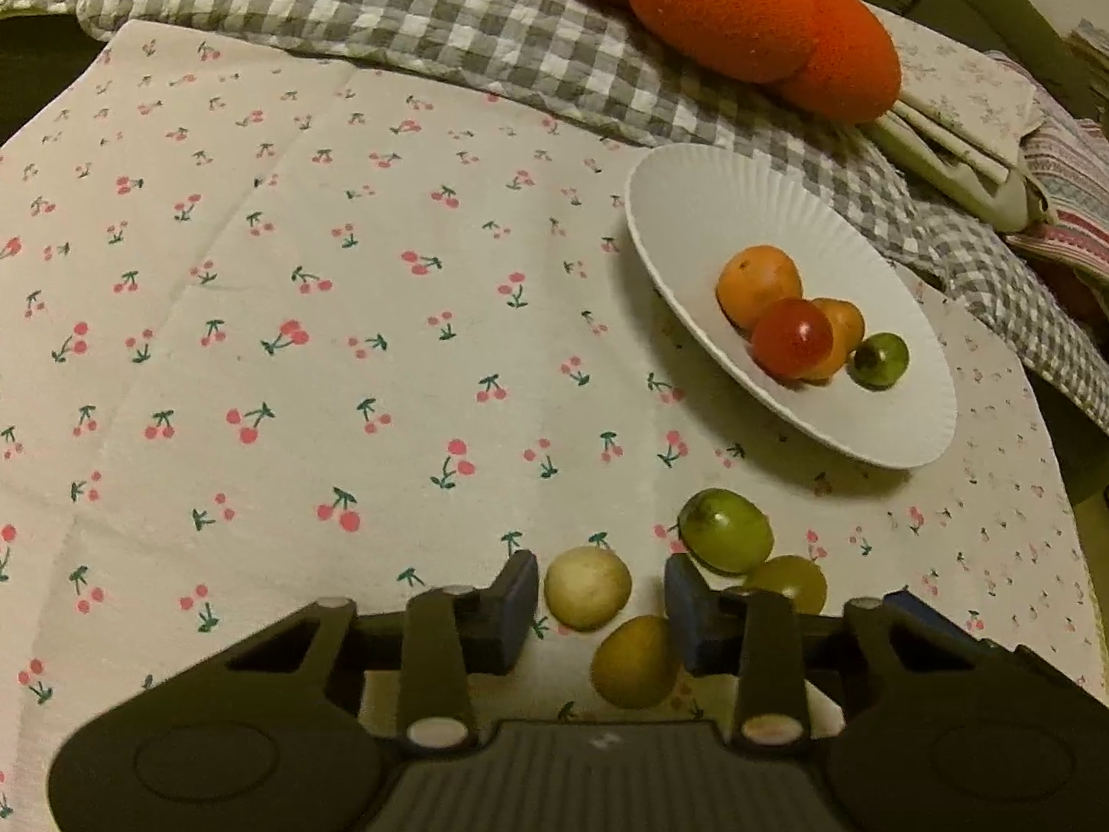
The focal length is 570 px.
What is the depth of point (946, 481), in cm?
30.2
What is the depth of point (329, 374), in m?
0.177
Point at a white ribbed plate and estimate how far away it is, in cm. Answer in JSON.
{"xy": [698, 201], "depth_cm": 28.7}
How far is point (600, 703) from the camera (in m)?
0.157
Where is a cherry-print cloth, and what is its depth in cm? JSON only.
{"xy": [333, 329], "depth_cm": 18.6}
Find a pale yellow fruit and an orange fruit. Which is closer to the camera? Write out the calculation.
Pale yellow fruit: pixel (588, 584), depth ~ 15.9 cm
Orange fruit: pixel (762, 277), depth ~ 24.9 cm
Compare the depths: 15.9 < 24.9
Answer: pale yellow fruit
